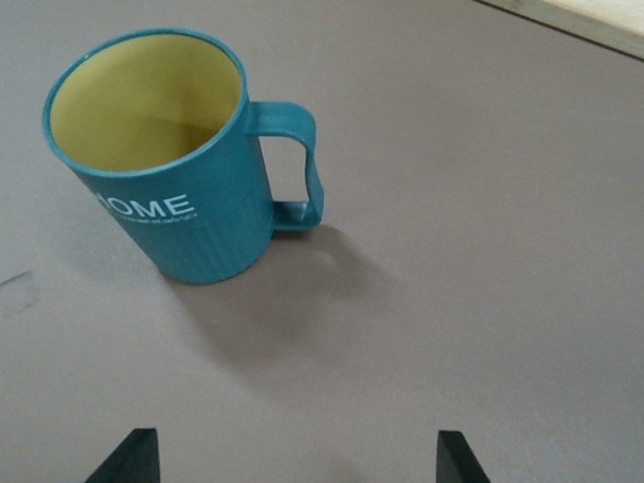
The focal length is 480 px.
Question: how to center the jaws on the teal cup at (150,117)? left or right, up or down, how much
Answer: 80 mm left; 137 mm up

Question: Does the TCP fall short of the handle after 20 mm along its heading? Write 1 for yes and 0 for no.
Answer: 1

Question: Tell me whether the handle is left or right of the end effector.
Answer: left

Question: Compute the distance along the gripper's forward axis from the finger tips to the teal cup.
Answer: 89 mm

